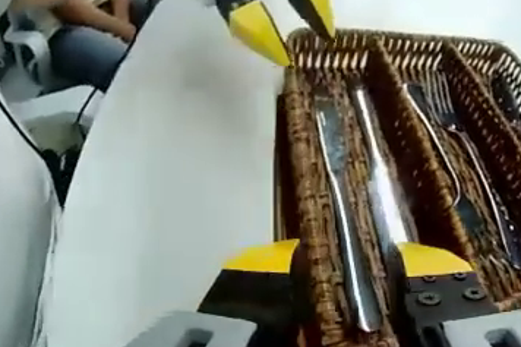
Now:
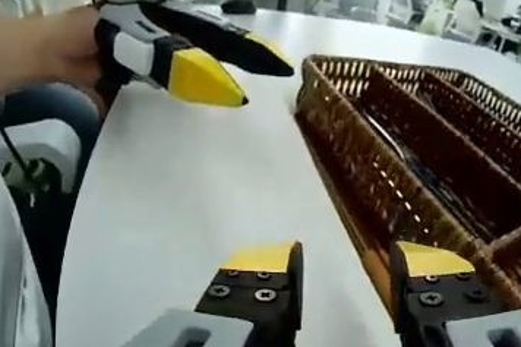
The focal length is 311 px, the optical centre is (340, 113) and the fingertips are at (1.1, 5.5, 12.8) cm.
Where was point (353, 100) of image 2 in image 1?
[352, 78]
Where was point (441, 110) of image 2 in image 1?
[455, 101]
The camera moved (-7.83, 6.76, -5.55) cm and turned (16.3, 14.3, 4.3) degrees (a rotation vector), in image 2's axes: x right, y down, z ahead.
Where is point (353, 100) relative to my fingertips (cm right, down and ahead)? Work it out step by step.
In image 1: (352, 78)
Lens distortion: small
Without the rotation = (352, 78) rotated by (-16.3, -14.3, -4.3) degrees = (273, 170)
Parallax in x = 273 - 353 = -80 px
Pixels from centre = 273 - 340 = -67 px
Depth = (focal length · move right - pixels from centre · move ahead) / parallax = (311 · (-7.83) - (-67) · (-5.55)) / (-80) = (-2435.13 - 371.85) / (-80) = -2806.98 / (-80) = 35.1 cm
Right of the camera = (x - centre x) · depth / focal length = (353 - 340) · 35.1 / 311 = 1.5 cm
Down from the camera = (y - centre y) · depth / focal length = (100 - 113) · 35.1 / 311 = -1.5 cm
Offset = (right, down, depth) - fingertips = (1.5, -1.5, 35.1) - (1.1, 5.5, 12.8) = (0.4, -7.0, 22.3) cm
Is that point where the fingertips would close? no
